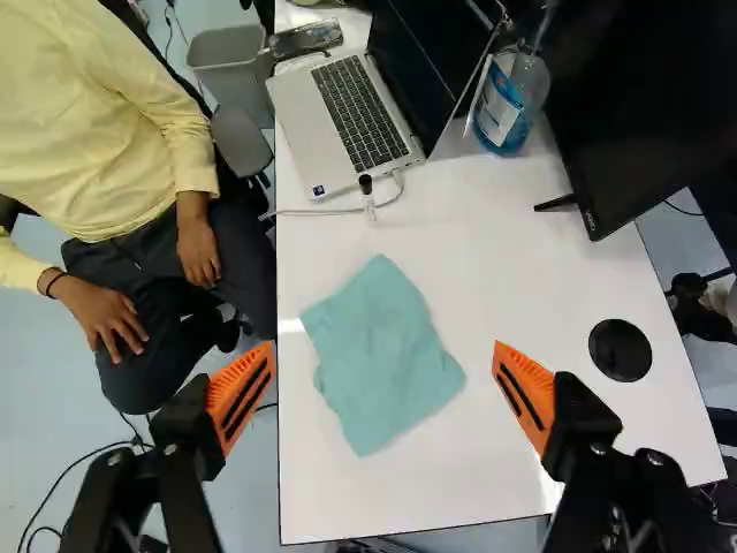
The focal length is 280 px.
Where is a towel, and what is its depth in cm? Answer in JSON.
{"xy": [380, 358], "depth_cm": 39.8}
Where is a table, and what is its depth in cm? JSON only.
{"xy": [507, 265], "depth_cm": 44.1}
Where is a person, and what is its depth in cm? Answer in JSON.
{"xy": [109, 138], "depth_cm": 54.1}
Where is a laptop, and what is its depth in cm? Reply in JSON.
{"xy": [358, 115], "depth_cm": 52.4}
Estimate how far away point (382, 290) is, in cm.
42.9
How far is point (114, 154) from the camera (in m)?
0.557
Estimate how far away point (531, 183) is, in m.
0.481
